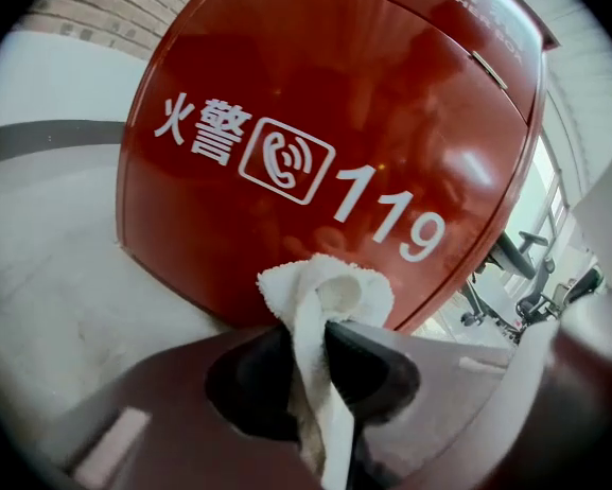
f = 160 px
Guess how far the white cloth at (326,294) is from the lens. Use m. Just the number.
0.093
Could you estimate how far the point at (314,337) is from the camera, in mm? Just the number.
87
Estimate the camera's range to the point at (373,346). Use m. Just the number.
0.062
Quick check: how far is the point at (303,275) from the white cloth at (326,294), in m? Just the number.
0.018
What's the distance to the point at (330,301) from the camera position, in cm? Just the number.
9.4
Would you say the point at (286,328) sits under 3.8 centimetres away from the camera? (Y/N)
N.
